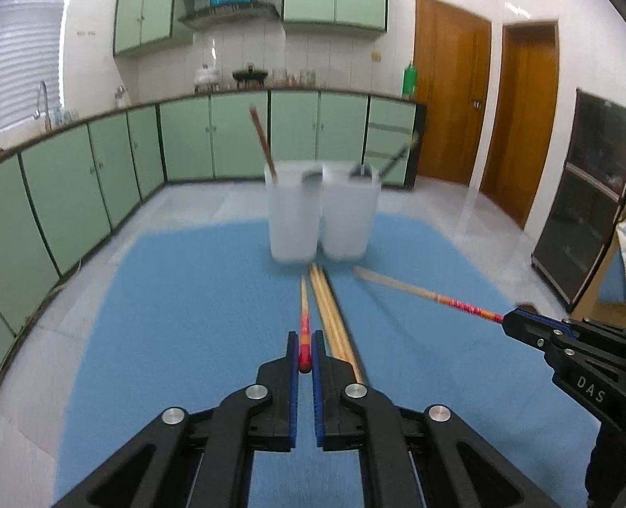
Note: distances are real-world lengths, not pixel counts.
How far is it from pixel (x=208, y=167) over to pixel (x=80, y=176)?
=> That's roughly 1.08 m.
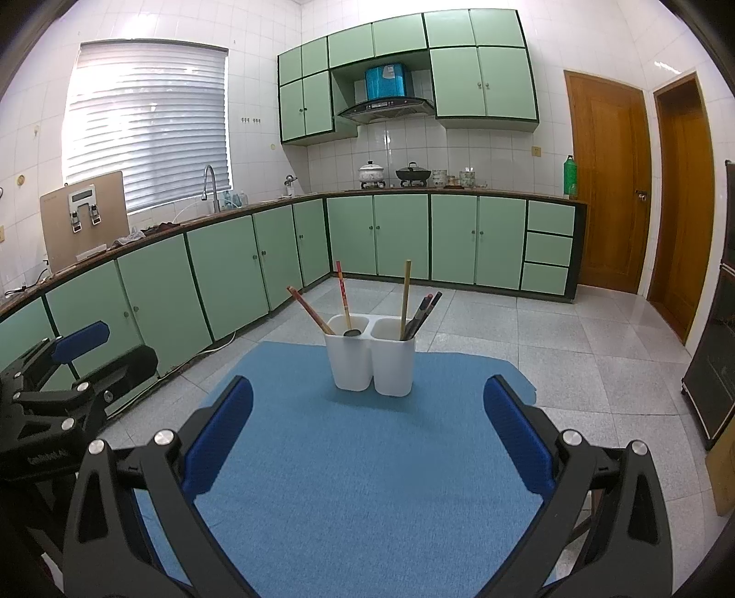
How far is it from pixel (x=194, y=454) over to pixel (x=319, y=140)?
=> That's roughly 2.84 m.
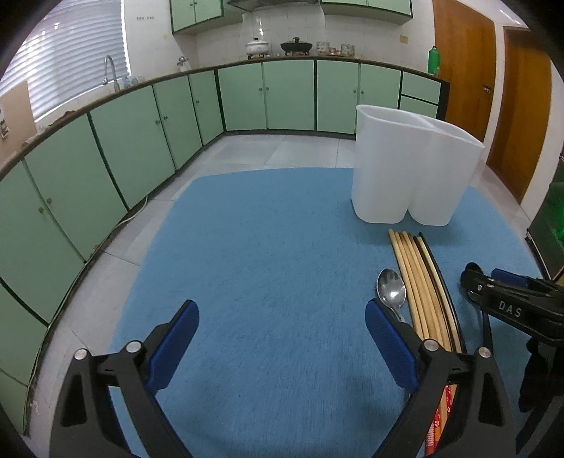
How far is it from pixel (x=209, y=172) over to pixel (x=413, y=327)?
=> That's roughly 1.48 m.
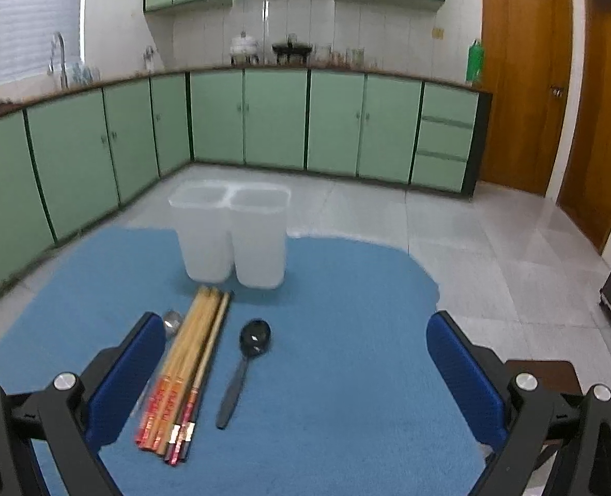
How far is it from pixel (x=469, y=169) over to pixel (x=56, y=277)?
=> That's roughly 2.04 m.
